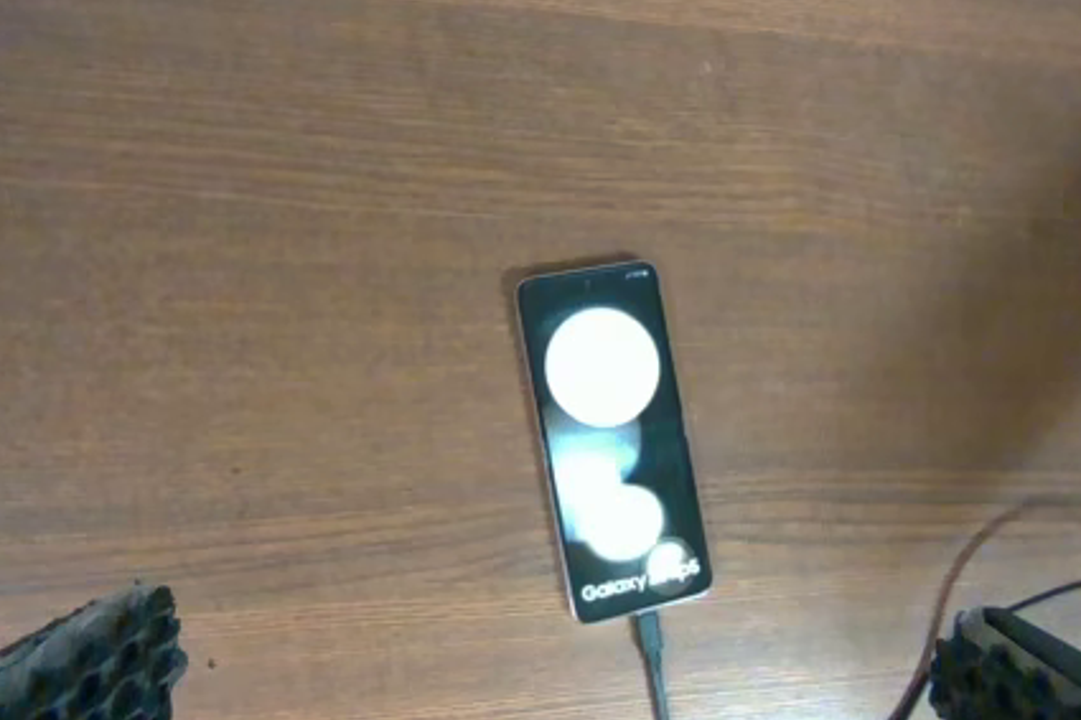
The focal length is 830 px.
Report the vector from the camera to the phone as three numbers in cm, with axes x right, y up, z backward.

2.6, -8.0, -39.6

